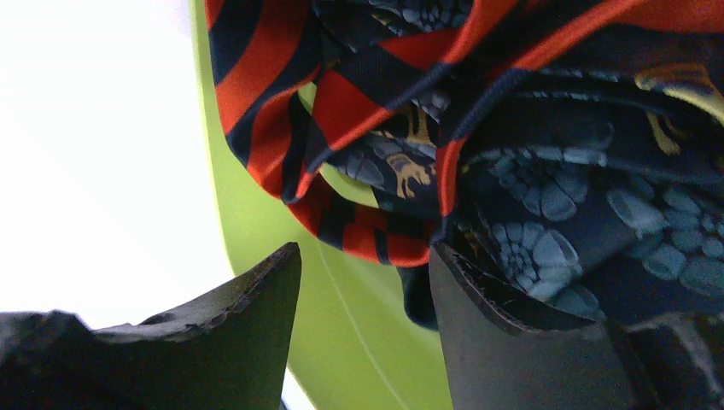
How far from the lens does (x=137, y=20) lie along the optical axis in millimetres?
197

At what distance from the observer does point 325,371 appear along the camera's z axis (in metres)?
0.22

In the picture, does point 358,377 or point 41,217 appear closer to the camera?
point 358,377

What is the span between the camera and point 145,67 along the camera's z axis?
216 mm

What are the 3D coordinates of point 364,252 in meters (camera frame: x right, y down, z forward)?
(0.000, 0.025, 0.199)

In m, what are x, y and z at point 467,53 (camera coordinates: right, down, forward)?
(0.027, -0.040, 0.095)

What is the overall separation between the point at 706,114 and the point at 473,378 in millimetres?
88

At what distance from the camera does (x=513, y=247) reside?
130mm

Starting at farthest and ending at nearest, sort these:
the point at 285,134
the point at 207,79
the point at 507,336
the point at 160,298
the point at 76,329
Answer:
the point at 160,298, the point at 285,134, the point at 207,79, the point at 507,336, the point at 76,329

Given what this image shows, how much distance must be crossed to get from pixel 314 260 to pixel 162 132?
13.8 cm

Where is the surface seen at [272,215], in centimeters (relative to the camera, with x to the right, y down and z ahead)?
(-6.5, 0.7, 25.8)

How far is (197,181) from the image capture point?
0.989 feet

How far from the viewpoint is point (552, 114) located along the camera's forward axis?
0.11 m

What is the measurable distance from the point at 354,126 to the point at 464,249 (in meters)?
0.07

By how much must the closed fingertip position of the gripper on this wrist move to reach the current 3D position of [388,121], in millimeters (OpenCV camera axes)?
(11, -54, 8)

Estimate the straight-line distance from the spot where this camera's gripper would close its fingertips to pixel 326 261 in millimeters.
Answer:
127

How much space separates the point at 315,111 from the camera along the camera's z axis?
0.18 meters

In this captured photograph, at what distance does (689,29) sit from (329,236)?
17.6 centimetres

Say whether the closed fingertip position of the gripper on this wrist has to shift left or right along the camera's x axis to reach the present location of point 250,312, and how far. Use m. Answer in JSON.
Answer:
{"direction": "left", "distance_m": 0.026}

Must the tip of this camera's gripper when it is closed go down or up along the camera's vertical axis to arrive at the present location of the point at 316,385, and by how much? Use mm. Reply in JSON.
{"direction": "down", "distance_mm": 86}

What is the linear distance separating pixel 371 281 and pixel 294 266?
0.426 feet

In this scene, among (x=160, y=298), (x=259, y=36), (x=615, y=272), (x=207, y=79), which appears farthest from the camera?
(x=160, y=298)

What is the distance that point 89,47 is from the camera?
0.19m

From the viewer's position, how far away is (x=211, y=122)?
0.21 m

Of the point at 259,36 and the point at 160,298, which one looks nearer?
the point at 259,36
